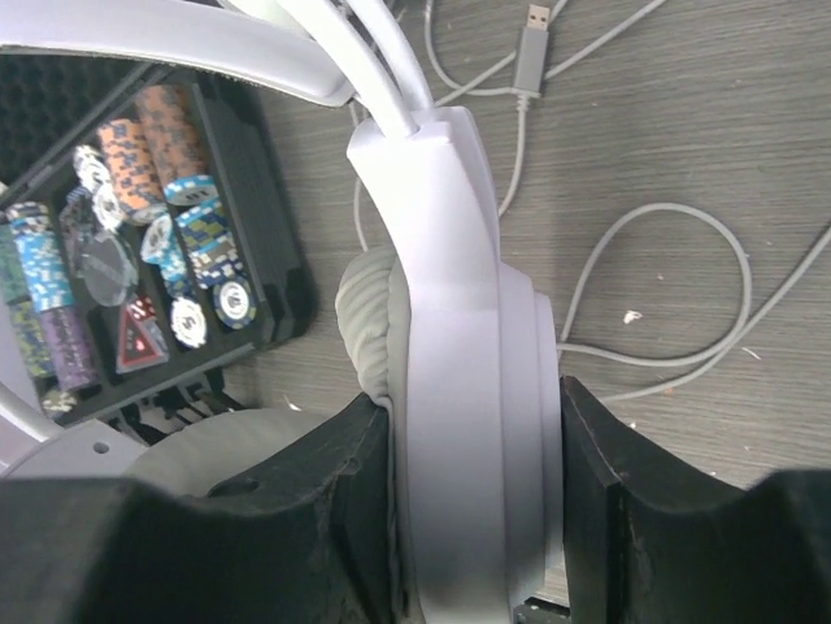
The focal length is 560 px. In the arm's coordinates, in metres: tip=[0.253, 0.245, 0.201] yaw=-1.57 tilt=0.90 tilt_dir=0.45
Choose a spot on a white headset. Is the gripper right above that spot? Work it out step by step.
White headset: pixel (446, 324)
Going straight down, the gripper lands at: (648, 323)
Gap right in the image ~ 0.009 m, after correcting for the viewing angle (in raw pixels, the point is left of the landing spot)
Gap up in the image ~ 0.019 m
Image right, in the arm's axes = (cos(yaw), sin(yaw)) = (cos(-1.57), sin(-1.57)) = (0.001, -1.000)
Image up, in the arm's axes = (-sin(yaw), cos(yaw)) = (1.000, 0.001)
Move = gap right * image right + gap up * image up = 0.009 * (0.001, -1.000) + 0.019 * (1.000, 0.001) = (0.019, -0.009) m
Target = tip + move = (0.253, 0.245) + (0.019, -0.009) = (0.272, 0.236) m
Length of the move = sqrt(0.019**2 + (-0.009)**2) = 0.021 m
Lined up (within 0.02 m)? 0.021 >= 0.02, so no
